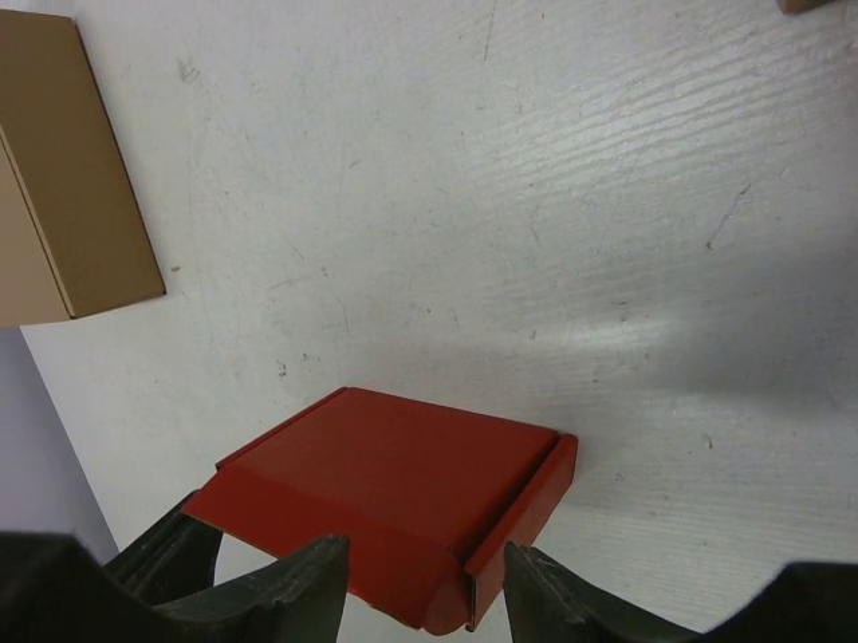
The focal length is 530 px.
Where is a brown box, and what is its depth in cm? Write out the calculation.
Pixel: (75, 251)
Edge pixels: (82, 46), (82, 315)
Span in the image = 315 - 46 = 269 px
Actual span ≈ 16.7 cm
Depth = focal length * actual span / span in the image = 530 * 16.7 / 269 = 32.9 cm
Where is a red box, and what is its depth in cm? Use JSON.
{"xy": [431, 485], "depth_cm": 18.3}
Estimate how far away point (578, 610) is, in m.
0.08
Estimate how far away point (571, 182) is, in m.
0.17
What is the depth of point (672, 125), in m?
0.15
